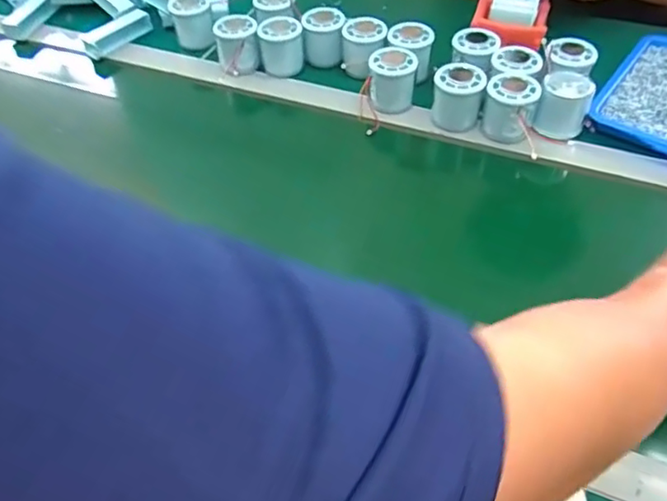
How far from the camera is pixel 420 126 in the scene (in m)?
0.669

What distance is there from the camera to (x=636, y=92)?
0.676 m

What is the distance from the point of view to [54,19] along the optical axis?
0.916m

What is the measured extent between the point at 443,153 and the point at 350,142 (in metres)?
0.404

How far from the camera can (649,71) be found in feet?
2.298

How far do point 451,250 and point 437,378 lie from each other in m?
1.115

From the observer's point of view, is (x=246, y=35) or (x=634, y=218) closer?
(x=246, y=35)

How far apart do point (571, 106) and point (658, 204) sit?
531mm

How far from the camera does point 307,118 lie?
1043mm

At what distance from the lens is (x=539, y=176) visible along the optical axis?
0.705m

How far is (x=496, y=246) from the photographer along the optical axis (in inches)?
47.54

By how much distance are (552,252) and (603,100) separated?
1.826 feet

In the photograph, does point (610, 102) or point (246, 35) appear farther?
point (246, 35)

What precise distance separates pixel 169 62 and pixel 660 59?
68.3 centimetres

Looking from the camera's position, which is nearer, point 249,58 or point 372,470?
point 372,470

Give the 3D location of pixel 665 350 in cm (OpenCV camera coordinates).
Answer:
(15.3, 4.6, 26.1)

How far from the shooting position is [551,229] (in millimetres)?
1163

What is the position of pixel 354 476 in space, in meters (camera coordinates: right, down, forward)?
(0.004, 0.044, 0.111)

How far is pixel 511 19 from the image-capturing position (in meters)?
0.752

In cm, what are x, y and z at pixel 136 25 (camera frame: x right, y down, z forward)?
(-29.1, -33.1, 83.7)

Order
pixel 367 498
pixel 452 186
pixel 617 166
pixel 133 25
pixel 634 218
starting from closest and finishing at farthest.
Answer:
pixel 367 498 → pixel 617 166 → pixel 133 25 → pixel 634 218 → pixel 452 186

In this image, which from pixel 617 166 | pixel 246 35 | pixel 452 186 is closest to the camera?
pixel 617 166
